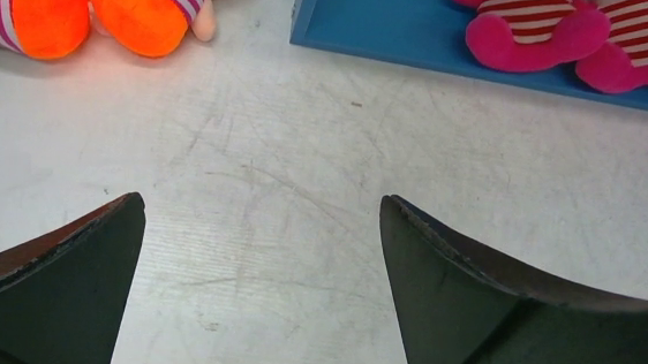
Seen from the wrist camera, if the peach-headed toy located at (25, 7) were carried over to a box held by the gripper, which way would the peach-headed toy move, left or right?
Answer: right
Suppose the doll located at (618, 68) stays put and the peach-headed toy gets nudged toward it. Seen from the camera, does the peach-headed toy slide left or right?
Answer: right
